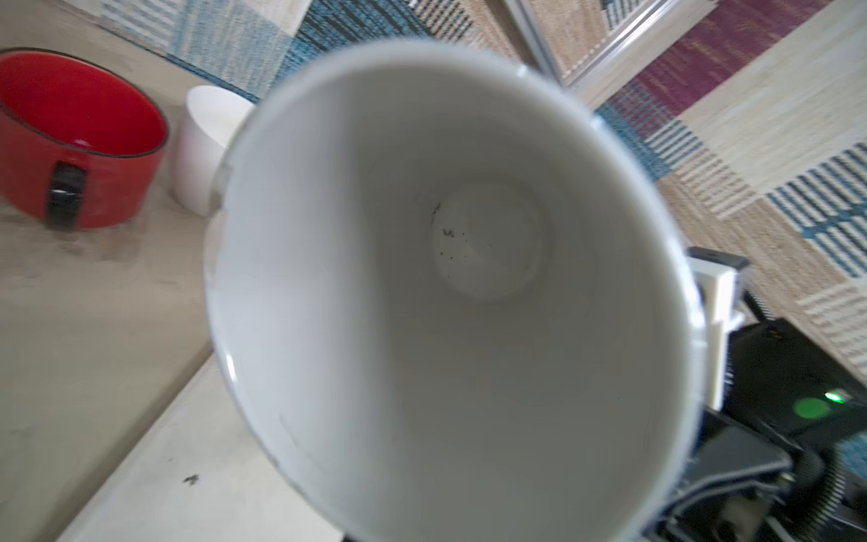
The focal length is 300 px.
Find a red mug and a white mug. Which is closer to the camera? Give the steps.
Red mug: pixel (82, 127), depth ~ 25.0 cm
White mug: pixel (215, 109), depth ~ 29.5 cm
Compare the depths: 25.0 < 29.5
Answer: red mug
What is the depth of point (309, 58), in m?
0.500
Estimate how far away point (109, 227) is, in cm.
25.7
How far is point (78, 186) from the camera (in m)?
0.189
